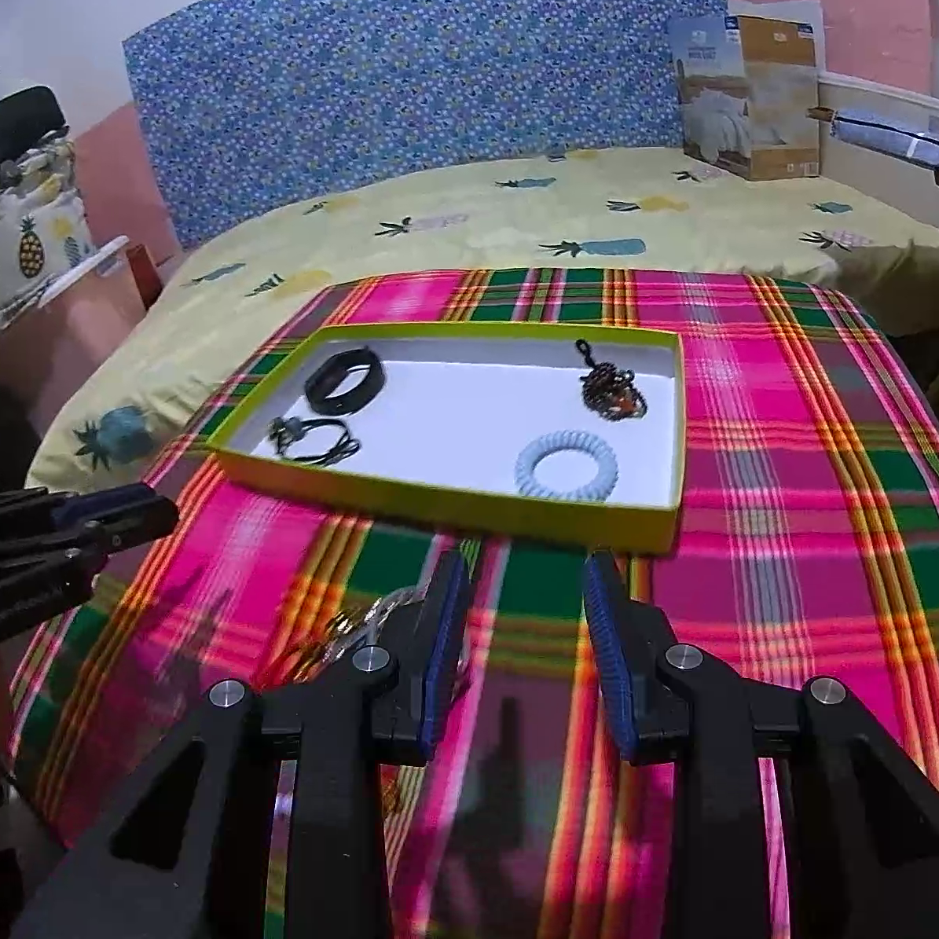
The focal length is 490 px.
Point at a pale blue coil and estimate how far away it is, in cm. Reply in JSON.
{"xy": [606, 475], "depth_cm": 24.6}
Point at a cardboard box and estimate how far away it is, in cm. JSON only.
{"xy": [746, 75], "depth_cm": 90.8}
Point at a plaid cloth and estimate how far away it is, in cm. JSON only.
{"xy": [838, 547], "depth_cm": 20.1}
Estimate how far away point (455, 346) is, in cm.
34.7
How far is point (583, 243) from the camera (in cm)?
74.0
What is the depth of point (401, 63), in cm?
105.3
